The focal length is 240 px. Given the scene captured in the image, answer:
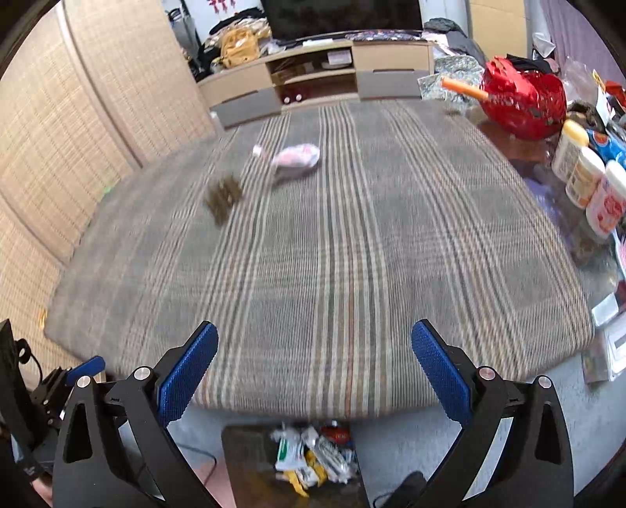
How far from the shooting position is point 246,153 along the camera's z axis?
394 millimetres

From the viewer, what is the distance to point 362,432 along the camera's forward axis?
0.42 metres

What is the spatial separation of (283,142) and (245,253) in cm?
24.1

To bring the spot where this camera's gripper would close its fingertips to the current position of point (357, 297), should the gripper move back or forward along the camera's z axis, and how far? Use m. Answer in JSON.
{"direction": "forward", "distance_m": 0.068}

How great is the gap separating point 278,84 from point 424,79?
2.956ft

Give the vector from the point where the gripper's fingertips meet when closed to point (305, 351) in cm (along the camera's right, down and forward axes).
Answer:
(-0.6, 3.7, 5.1)

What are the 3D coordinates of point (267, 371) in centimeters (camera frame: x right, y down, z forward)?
(-3.6, 9.2, 17.7)

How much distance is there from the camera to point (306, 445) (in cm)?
36.8

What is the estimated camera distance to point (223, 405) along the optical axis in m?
0.17

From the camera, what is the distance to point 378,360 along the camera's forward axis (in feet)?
0.54

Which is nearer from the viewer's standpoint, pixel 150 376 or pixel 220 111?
pixel 150 376

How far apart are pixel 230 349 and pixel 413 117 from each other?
458mm

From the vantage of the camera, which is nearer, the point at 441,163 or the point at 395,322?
the point at 395,322

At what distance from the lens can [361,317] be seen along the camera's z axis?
0.19m

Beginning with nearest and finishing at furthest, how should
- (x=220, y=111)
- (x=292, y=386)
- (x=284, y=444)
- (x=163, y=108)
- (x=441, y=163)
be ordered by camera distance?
1. (x=292, y=386)
2. (x=441, y=163)
3. (x=284, y=444)
4. (x=163, y=108)
5. (x=220, y=111)

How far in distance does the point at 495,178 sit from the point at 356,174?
0.19m

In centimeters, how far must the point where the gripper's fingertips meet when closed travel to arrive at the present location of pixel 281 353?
7.3

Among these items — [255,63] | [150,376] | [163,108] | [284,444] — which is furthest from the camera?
[255,63]

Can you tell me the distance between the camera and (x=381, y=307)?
187 millimetres

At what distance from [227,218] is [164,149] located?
0.77 metres

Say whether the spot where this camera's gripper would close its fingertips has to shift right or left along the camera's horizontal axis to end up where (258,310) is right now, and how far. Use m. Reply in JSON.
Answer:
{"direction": "left", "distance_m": 0.050}

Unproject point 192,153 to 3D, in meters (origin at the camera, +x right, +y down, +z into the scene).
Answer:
(-0.279, -0.243, 0.477)

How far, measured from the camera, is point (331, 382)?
0.530 feet

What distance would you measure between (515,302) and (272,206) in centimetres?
28.3

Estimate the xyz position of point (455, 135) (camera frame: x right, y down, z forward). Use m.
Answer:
(0.235, -0.200, 0.308)

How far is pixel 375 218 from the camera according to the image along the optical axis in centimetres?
24.1

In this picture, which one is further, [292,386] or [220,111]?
[220,111]
